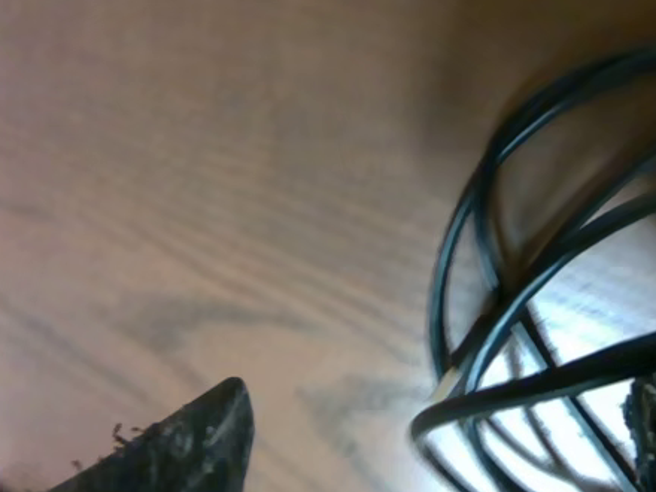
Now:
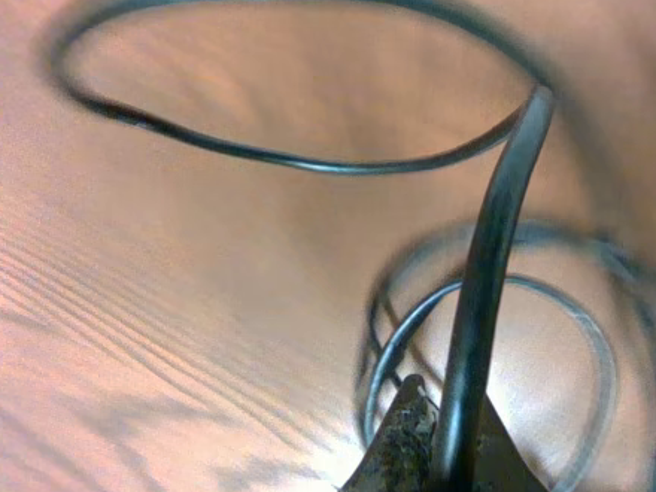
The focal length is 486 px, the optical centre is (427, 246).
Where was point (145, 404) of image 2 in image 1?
[187, 308]
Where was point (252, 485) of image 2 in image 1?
[357, 415]
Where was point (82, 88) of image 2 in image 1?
out of view
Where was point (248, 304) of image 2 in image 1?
[294, 140]
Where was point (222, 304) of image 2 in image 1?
[254, 146]
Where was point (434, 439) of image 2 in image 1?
on the gripper
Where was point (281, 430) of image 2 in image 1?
[385, 338]
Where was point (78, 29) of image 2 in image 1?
out of view
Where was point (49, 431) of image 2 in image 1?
[92, 344]
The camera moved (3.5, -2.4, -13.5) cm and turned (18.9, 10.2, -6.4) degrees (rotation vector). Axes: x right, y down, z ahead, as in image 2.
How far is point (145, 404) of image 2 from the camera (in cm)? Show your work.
In image 1: (187, 308)
Lens distortion: small
With the camera's turn undone = (187, 308) rotated by (-18.9, -10.2, 6.4) degrees = (17, 464)
Shift in x = 17 - 145 = -128 px
Pixels from centre = 17 - 427 = -410 px
Depth = (focal length × move right - pixels from centre × move ahead) / shift = (486 × 3.5 - (-410) × (-13.5)) / (-128) = (1701 - 5535) / (-128) = -3834 / (-128) = 30.0 cm
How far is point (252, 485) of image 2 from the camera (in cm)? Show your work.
In image 1: (357, 415)
Lens distortion: small
With the camera's turn undone = (357, 415) rotated by (-18.9, -10.2, 6.4) degrees = (206, 625)
Shift in y = 625 - 485 = 140 px
Pixels from centre = 625 - 246 = 379 px
Depth = (focal length × move down - pixels from centre × move ahead) / shift = (486 × (-2.4) - 379 × (-13.5)) / 140 = (-1166.4 - (-5116.5)) / 140 = 3950.1 / 140 = 28.2 cm
